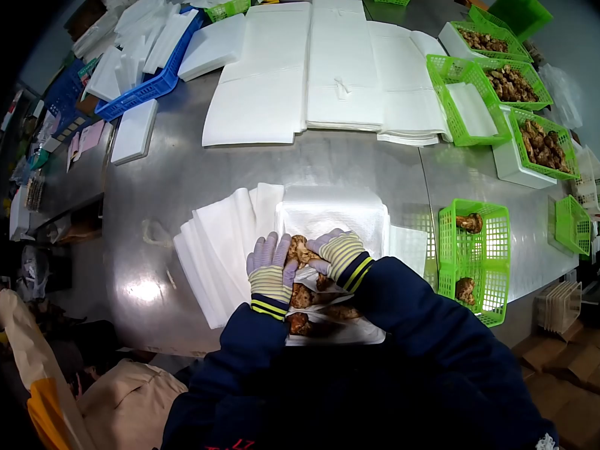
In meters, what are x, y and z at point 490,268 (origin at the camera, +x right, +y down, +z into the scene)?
(0.557, 0.123, 0.499)

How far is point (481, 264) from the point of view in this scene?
52.7 centimetres

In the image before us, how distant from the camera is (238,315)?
362 mm

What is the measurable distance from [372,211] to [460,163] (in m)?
0.409

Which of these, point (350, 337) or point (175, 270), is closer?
point (350, 337)

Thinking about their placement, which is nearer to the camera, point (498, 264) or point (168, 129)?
point (498, 264)

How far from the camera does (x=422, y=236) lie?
545 millimetres

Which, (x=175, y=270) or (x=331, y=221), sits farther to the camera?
(x=175, y=270)

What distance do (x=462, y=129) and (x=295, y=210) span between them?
0.539m

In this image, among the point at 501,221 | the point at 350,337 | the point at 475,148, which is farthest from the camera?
the point at 475,148

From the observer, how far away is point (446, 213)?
514 millimetres

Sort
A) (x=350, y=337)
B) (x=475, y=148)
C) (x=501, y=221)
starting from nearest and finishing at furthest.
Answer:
(x=350, y=337) → (x=501, y=221) → (x=475, y=148)

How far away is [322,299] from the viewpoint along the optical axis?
0.439 m

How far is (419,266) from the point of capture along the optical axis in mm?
543

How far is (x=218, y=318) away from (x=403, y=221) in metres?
0.533

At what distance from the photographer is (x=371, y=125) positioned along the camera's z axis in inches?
21.95

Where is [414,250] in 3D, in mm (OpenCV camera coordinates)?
(298, 66, 548)

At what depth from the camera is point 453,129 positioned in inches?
21.57

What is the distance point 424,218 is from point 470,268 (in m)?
0.215

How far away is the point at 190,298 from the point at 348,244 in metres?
0.452

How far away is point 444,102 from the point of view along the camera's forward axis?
1.777 feet

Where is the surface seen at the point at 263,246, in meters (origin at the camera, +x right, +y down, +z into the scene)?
(-0.069, 0.040, 0.433)

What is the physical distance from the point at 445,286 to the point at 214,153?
0.728 m
